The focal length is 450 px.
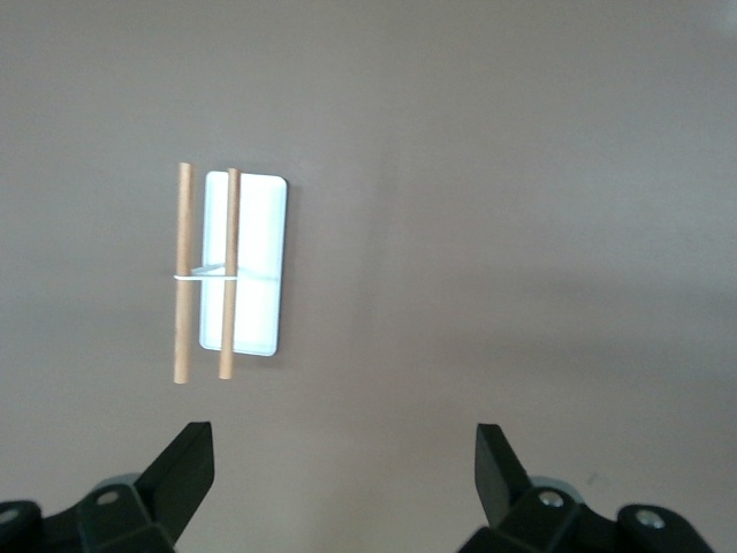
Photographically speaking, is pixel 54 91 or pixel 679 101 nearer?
pixel 679 101

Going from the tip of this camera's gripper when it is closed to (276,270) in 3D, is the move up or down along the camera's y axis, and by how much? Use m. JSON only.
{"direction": "up", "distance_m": 0.077}

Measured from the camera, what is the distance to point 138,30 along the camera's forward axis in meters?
0.578

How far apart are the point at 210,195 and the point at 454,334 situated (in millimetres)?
374

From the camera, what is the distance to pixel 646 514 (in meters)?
0.097

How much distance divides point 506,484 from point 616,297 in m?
0.535

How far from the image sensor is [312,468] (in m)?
0.635

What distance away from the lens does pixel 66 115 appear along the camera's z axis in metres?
0.601

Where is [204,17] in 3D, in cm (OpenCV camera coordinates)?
(-21.6, -33.9, 56.9)

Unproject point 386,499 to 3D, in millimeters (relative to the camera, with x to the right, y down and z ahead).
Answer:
(20, 310, 631)

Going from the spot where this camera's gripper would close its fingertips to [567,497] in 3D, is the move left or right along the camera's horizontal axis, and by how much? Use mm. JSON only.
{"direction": "right", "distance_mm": 57}

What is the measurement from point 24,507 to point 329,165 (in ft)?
1.697

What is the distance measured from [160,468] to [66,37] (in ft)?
2.271

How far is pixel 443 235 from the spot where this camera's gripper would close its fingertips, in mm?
443

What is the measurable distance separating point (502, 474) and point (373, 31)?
56.8 centimetres

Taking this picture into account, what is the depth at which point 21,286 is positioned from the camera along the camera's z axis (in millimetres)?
638

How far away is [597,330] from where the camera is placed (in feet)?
1.892

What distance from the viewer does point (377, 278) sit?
59.2 cm

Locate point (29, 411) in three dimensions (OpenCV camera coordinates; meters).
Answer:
(-0.513, 0.195, 0.662)

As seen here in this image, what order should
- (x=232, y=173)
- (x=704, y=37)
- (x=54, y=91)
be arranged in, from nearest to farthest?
1. (x=232, y=173)
2. (x=704, y=37)
3. (x=54, y=91)

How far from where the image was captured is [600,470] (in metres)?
0.599

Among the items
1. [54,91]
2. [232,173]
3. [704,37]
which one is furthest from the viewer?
[54,91]

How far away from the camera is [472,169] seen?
0.564 metres

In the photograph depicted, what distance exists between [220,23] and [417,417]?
58.0cm

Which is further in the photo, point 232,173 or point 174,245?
point 174,245

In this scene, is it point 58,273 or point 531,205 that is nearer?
point 531,205

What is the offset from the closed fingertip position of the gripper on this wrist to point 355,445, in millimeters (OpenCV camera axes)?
(-13, 167, 461)
